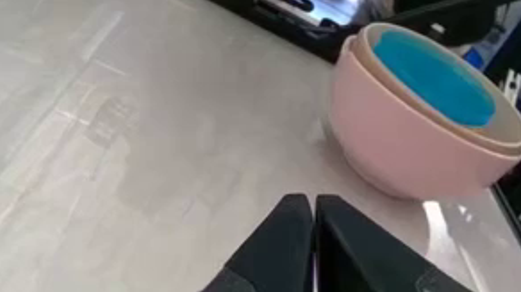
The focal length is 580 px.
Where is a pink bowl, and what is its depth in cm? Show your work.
Position in the image: (405, 154)
Opposite edges: (333, 90), (479, 189)
Size in pixels = √((479 - 333)² + (189 - 90)²) = 176 px
Actual size ≈ 14.9 cm
Depth = focal length × actual size / size in pixels = 580 × 14.9 / 176 = 49.1 cm
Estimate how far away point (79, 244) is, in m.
0.308
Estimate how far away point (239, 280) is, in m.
0.072
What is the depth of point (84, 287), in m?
0.287
